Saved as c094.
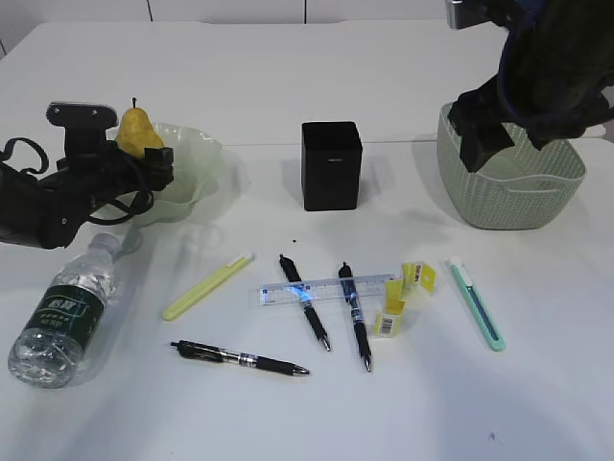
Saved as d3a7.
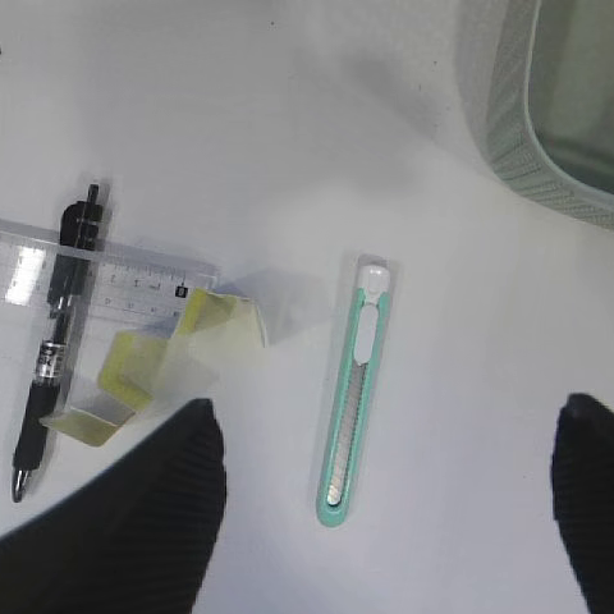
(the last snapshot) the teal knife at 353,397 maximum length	13cm
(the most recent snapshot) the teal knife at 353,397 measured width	2cm
